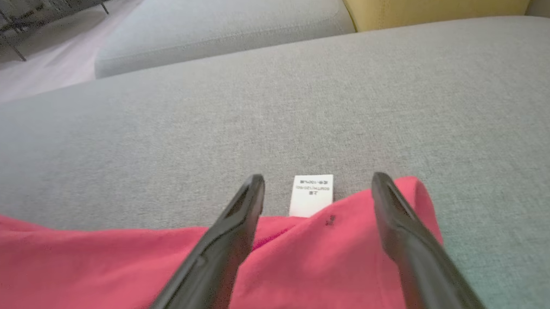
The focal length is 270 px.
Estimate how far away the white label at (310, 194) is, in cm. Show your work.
True span: about 2.7 cm
Opposite edges: (291, 194), (333, 196)
Span in the image = sqrt((333 - 291)^2 + (196 - 194)^2) = 42 px
Depth = focal length * true span / span in the image = 270 * 2.7 / 42 = 17.4 cm
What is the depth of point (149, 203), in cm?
18.6
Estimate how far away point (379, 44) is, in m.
0.31
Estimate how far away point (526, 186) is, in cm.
16.7
